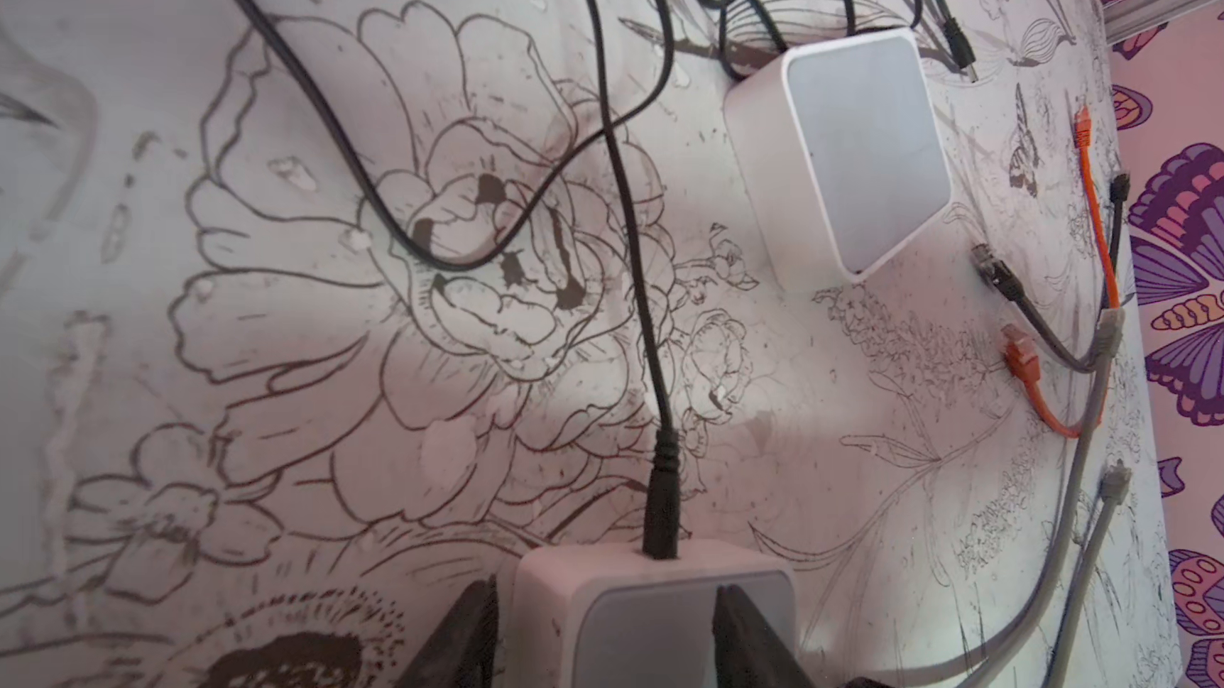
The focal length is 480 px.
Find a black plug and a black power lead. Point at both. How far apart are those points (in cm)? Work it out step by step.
Black plug: pixel (960, 46), depth ~ 27.1 cm
Black power lead: pixel (662, 490), depth ~ 11.2 cm
Gap across the image ~ 26.7 cm
Depth gap = 27.1 - 11.2 = 15.9 cm
Distance = sqrt(gap across the image**2 + depth gap**2) = sqrt(26.7**2 + 15.9**2) = 31.1 cm
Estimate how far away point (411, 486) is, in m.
0.09
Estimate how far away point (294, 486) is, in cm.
8.2
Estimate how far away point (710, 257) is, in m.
0.14
